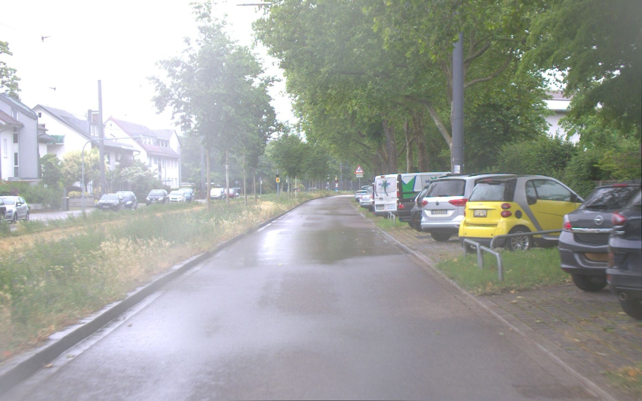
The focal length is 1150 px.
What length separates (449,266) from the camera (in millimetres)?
19023

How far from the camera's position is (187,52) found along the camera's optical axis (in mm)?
34150

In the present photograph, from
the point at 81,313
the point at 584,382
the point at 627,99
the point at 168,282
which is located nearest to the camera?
the point at 584,382

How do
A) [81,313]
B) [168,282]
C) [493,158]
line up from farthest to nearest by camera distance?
[493,158] > [168,282] > [81,313]

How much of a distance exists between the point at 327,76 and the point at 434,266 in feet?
95.0

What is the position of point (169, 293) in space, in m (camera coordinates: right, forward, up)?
(-2.02, 15.51, -1.31)

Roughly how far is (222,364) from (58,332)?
5.97 feet

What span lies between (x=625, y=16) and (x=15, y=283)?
1542 cm

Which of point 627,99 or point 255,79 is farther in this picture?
point 255,79

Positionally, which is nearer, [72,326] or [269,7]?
[72,326]

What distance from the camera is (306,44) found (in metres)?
47.9

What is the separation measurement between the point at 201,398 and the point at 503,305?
6.41m

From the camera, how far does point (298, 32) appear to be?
156 ft

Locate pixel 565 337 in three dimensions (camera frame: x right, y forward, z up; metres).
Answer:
(2.34, 10.84, -1.32)

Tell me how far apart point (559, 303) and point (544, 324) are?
2077 mm

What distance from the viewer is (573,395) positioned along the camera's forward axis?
8236mm

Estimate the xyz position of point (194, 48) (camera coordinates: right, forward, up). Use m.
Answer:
(-3.70, 33.95, 4.35)

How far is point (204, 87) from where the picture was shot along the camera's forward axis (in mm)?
32892

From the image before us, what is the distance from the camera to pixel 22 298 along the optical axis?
11.3 m

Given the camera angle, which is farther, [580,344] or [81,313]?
[81,313]

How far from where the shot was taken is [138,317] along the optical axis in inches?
500

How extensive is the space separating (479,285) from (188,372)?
7013mm

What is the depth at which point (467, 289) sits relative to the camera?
15.9m
